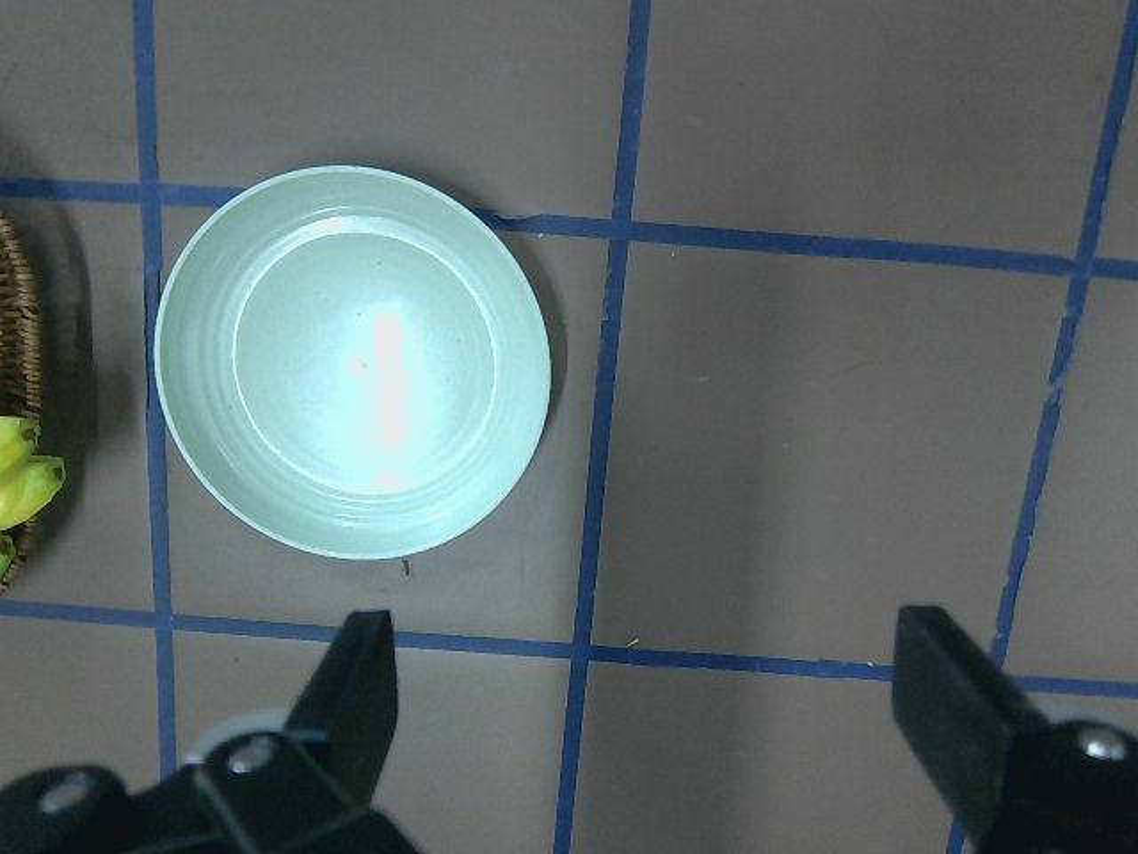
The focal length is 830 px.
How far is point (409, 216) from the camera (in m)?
0.411
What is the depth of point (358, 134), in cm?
41.5
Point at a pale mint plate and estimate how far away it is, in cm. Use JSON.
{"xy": [352, 346], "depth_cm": 43.3}
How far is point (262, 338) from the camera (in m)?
0.431
